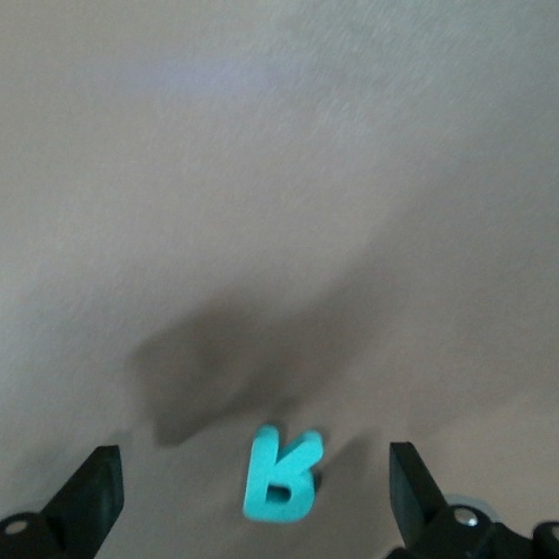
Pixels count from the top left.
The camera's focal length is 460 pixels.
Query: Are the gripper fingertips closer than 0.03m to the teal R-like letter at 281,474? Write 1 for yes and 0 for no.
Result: 1
